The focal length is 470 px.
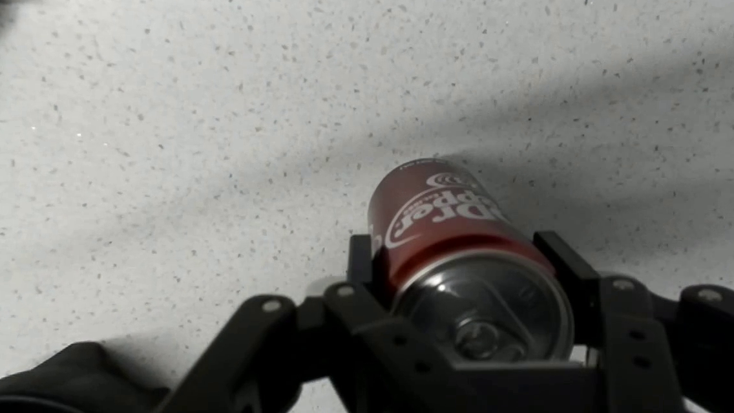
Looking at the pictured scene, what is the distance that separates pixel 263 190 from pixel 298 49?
0.07 m

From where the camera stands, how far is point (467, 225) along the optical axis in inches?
5.43

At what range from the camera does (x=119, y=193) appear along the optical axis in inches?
9.87

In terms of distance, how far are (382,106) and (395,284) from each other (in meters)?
0.12

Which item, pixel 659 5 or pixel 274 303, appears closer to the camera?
pixel 274 303

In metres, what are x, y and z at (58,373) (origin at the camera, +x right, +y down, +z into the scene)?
(-0.159, 0.086, 0.243)

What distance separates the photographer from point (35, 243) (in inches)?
10.27

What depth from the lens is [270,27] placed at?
8.75 inches

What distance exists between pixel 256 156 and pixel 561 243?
0.509 ft

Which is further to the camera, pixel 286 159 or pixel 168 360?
pixel 168 360

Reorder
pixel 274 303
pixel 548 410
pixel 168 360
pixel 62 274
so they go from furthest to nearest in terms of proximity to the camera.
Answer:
pixel 168 360
pixel 62 274
pixel 274 303
pixel 548 410

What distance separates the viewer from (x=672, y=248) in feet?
0.87

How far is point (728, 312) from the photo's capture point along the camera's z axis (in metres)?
0.11

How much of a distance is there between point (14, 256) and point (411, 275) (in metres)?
0.25

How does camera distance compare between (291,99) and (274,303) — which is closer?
(274,303)

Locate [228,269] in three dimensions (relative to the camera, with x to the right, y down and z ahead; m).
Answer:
(-0.079, 0.036, 0.268)

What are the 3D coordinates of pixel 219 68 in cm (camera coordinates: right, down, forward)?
(-7.2, -6.7, 22.9)

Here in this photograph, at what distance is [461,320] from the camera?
0.431 ft

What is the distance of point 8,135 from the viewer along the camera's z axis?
239 mm

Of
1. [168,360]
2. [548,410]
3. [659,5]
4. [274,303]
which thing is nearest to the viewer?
[548,410]

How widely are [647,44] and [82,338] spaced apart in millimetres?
348

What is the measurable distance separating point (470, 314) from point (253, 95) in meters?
0.16

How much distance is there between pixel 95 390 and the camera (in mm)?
239
